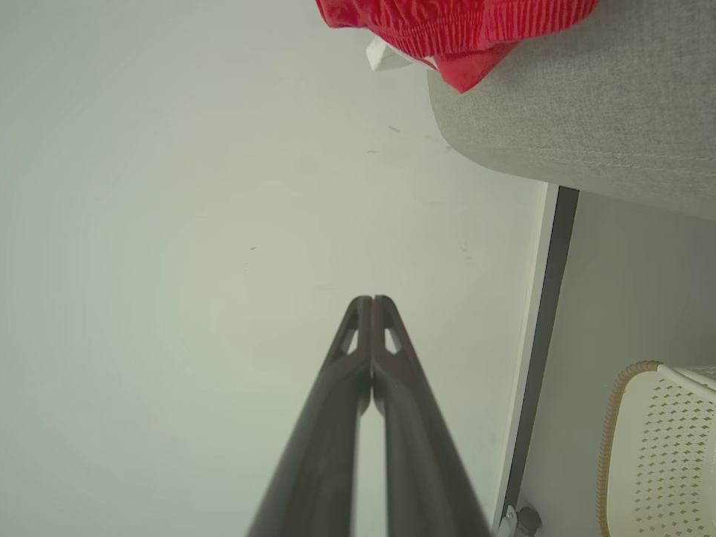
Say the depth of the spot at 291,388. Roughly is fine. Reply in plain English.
75 cm.
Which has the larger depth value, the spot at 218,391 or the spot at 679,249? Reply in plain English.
The spot at 218,391 is farther.
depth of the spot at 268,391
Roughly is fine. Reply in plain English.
I'd estimate 75 cm.
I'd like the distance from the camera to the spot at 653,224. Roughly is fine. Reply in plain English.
48 cm from the camera.
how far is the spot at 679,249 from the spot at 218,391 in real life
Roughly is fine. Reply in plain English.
Straight line: 82 cm.
